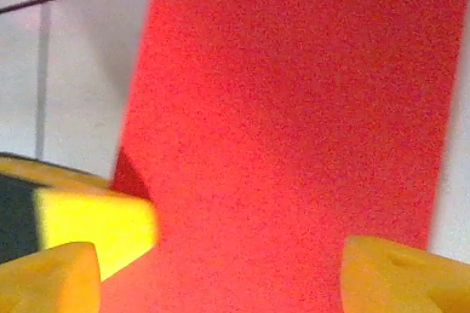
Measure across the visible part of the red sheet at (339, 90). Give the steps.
True size: about 10.0 cm
Edges: (141, 57), (447, 108)
Apparent size = sqrt((447 - 141)^2 + (108 - 57)^2) = 310 px
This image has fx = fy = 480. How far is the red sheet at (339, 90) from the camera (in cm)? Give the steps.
Depth = focal length * true size / apparent size = 480 * 10.0 / 310 = 15.5 cm
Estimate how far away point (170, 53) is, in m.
0.166
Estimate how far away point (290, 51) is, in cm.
14.6
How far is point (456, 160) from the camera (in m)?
0.121
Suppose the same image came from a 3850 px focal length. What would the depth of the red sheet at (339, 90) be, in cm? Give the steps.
Depth = focal length * true size / apparent size = 3850 * 10.0 / 310 = 124.2 cm
